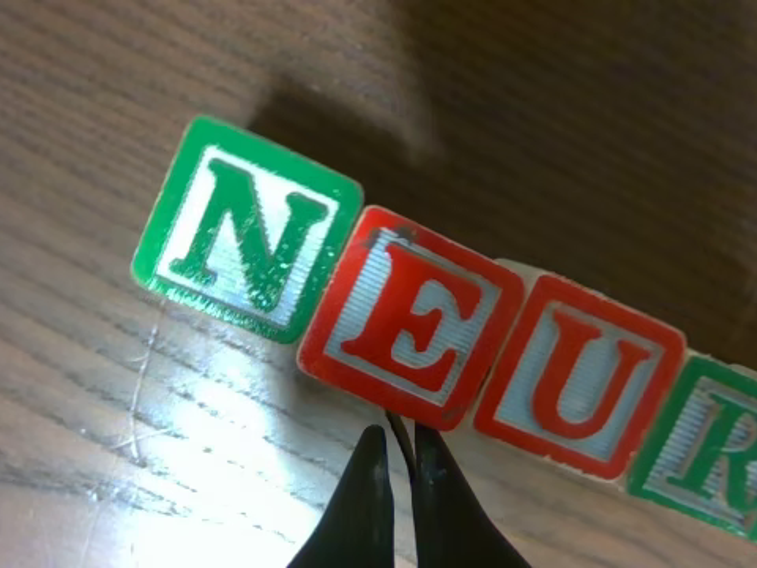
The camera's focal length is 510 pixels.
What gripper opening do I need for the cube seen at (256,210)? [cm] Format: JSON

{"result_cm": 2.9}

